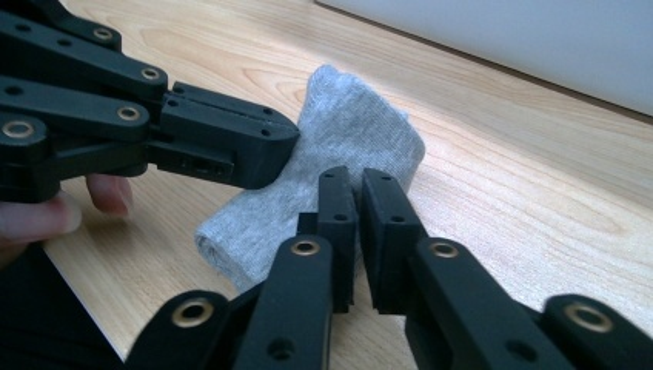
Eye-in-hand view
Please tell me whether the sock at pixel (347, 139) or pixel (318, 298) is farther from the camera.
the sock at pixel (347, 139)

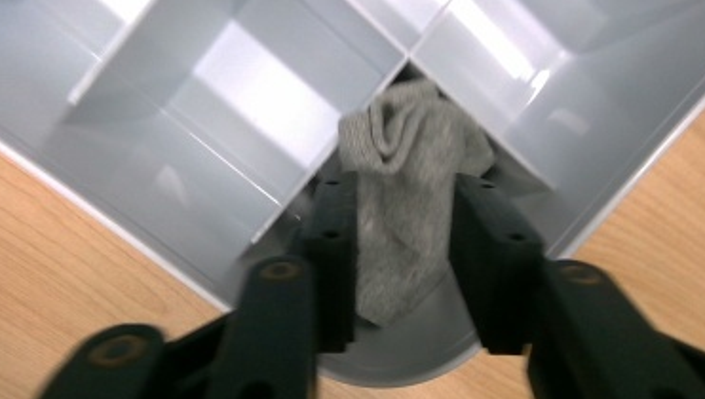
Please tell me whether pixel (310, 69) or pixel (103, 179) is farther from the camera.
pixel (310, 69)

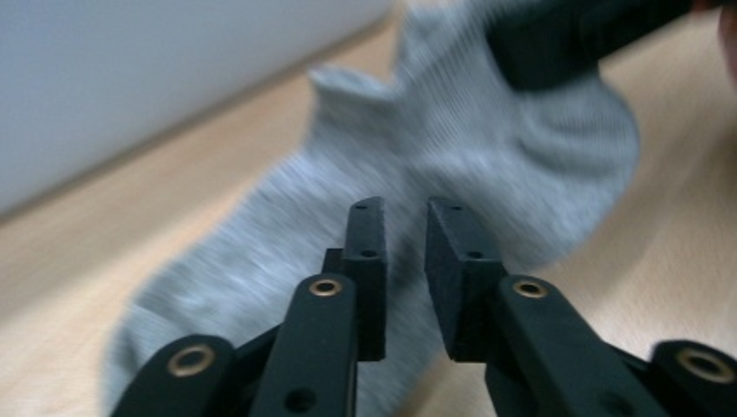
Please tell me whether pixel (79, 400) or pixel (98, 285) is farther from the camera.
pixel (98, 285)

